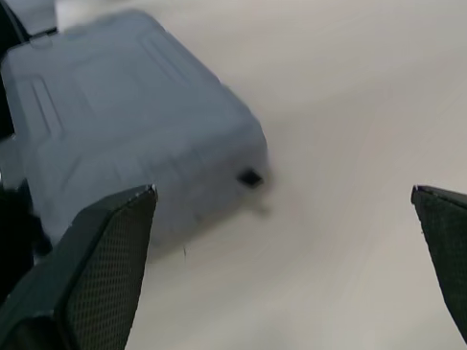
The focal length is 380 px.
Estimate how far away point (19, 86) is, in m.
0.242
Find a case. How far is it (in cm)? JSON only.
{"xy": [128, 117], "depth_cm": 20.4}
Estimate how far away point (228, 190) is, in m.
0.204
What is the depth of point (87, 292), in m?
0.061
